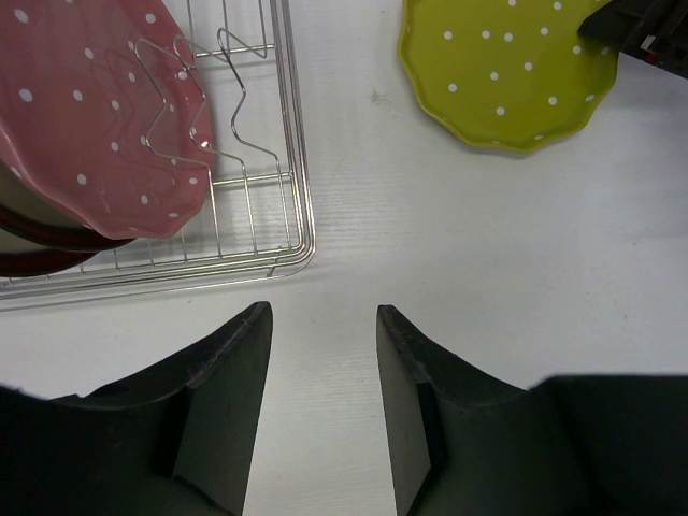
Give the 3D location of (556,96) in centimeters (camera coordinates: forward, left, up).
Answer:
(37.2, -19.4, 15.1)

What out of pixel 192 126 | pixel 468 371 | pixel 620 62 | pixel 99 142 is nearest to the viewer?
pixel 468 371

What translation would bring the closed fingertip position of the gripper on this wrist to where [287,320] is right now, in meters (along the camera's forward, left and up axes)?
(0.233, 0.042, -0.034)

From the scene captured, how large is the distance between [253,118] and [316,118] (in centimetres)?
5.7

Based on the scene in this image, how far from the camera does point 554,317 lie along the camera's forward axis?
38.7cm

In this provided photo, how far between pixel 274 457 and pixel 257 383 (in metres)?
0.29

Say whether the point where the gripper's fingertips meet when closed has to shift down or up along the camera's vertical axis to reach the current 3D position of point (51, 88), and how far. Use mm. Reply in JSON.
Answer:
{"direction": "up", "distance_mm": 115}

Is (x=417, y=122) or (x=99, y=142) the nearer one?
(x=99, y=142)

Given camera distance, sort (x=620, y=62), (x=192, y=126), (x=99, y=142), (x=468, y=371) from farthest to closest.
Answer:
1. (x=620, y=62)
2. (x=192, y=126)
3. (x=99, y=142)
4. (x=468, y=371)

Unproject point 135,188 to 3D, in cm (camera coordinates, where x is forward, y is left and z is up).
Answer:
(29.0, 14.1, 5.3)

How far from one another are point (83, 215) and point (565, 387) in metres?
0.26

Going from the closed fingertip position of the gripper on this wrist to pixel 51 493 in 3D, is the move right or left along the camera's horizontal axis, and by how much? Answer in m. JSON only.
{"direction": "left", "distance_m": 0.024}

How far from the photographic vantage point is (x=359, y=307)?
1.258 feet

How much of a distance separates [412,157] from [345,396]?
0.741ft

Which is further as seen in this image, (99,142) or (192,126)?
(192,126)

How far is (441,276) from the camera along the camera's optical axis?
384 mm

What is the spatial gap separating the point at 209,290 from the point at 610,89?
0.40 meters

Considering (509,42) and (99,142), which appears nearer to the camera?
(99,142)

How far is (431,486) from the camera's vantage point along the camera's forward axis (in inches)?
2.78

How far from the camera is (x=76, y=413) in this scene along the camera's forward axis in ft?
0.14

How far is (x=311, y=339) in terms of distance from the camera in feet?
1.26

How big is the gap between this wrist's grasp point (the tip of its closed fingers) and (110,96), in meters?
0.23

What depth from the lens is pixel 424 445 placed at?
0.07 m

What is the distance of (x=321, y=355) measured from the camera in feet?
1.26

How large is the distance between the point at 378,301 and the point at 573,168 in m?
0.22

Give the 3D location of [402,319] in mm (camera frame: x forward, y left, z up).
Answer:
(125, -19, -16)

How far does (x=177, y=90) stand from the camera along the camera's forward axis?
1.125 feet
